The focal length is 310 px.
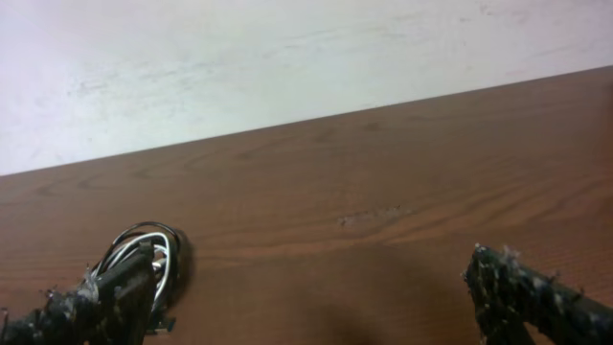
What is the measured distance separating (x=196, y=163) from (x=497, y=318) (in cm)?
52.2

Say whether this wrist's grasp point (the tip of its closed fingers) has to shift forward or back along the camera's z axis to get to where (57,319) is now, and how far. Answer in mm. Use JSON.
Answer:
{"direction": "back", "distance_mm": 34}

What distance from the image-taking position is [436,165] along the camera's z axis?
0.41 m

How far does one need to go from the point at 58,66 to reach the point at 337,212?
0.57m

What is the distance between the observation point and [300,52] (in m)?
0.54

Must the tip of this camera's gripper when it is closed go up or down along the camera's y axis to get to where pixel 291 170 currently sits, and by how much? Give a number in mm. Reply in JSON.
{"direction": "up", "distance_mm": 36}

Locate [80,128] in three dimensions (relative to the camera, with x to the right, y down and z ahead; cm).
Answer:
(-44.7, -8.5, 61.8)

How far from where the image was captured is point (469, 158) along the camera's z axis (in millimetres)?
406

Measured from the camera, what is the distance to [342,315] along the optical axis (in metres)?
0.26

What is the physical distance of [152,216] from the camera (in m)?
0.43

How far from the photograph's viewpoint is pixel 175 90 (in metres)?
0.58

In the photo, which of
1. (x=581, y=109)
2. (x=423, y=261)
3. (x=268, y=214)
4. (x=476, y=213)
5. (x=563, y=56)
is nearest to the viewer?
(x=423, y=261)

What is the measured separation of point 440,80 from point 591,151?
26.4cm

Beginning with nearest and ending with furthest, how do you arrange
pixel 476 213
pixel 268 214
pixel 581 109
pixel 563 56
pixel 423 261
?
pixel 423 261 < pixel 476 213 < pixel 268 214 < pixel 581 109 < pixel 563 56

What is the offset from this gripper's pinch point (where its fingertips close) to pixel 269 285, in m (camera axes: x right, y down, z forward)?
(-0.032, 0.075, 0.203)

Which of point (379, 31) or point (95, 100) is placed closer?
point (379, 31)

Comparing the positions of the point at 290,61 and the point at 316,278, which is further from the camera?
the point at 290,61

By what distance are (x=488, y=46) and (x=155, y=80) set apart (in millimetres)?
598

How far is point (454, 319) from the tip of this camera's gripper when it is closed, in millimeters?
201

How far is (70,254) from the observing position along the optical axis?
39.5cm

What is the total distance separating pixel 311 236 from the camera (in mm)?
342

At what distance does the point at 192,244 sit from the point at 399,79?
450 millimetres

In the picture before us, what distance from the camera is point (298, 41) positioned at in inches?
21.06

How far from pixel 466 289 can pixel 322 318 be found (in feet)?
0.40

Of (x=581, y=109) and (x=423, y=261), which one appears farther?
(x=581, y=109)

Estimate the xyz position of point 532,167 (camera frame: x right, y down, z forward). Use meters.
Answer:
(0.273, -0.005, 0.369)

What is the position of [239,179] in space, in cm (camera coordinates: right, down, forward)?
(-9.6, 1.3, 47.1)
